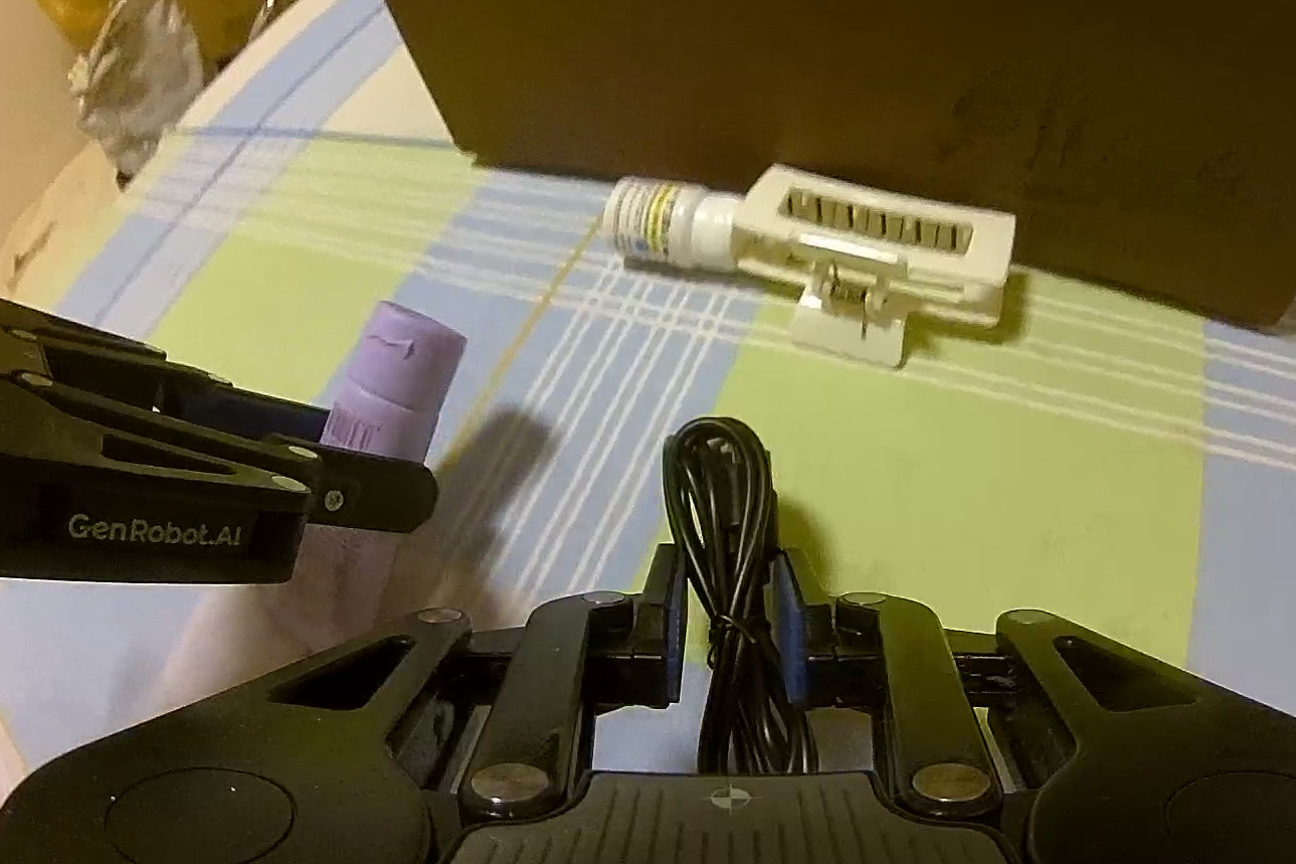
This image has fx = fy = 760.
The small white bottle width? Tell me briefly. Answer: About 0.028 m.
How far would I have to move to get from the small white bottle at (667, 223) to the tube at (395, 384) in a straight line? Tell me briefly. Answer: Close to 0.104 m.
Estimate how far from the lens the small white bottle is. Tell me briefly. Answer: Somewhere near 0.242 m.
